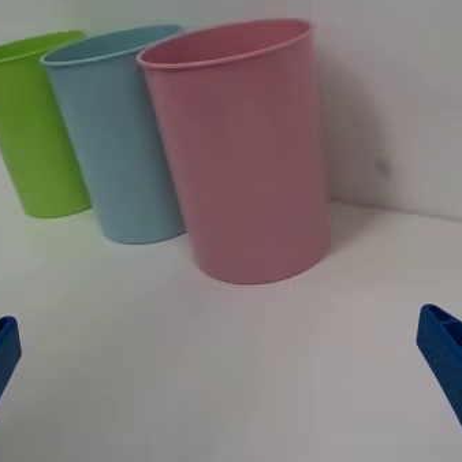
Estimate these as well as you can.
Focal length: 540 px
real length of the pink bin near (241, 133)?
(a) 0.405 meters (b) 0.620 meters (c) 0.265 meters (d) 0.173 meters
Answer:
c
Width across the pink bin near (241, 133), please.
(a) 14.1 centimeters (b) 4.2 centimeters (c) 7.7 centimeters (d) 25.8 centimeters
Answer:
a
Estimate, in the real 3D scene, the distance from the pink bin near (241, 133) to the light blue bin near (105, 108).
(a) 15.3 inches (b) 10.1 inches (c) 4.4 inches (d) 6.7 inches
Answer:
d
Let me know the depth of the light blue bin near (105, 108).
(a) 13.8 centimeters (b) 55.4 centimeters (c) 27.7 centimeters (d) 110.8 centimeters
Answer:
b
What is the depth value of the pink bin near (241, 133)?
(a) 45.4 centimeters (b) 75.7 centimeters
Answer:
a
